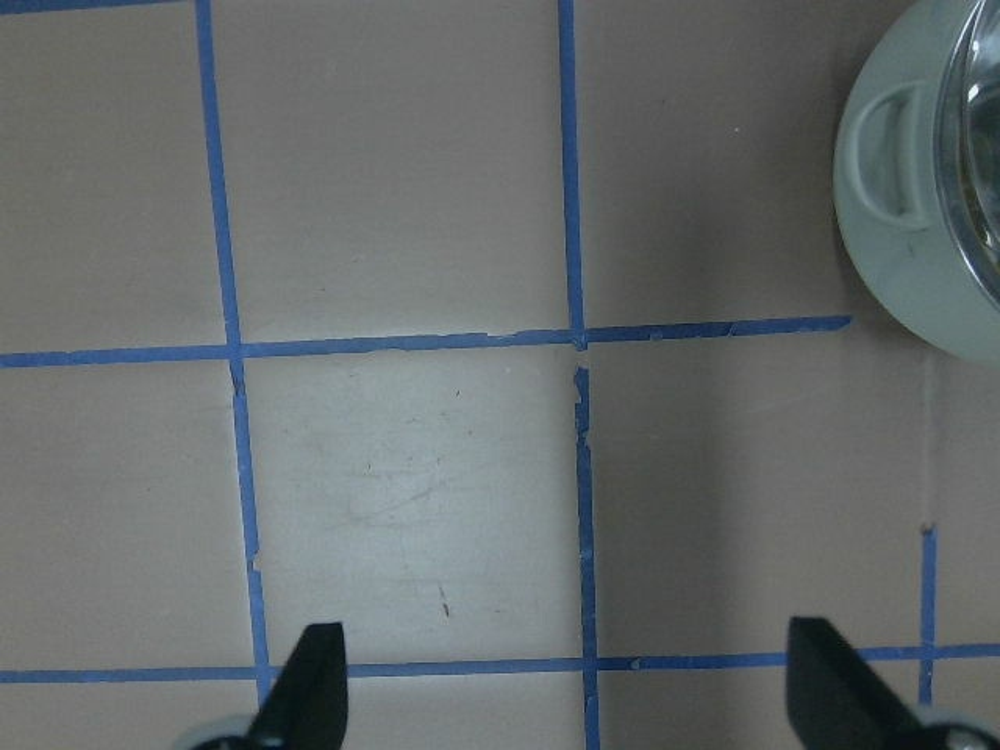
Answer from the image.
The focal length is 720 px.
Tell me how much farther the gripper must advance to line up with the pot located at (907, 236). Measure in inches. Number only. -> 9.8
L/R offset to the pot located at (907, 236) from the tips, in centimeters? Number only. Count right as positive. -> 21.0
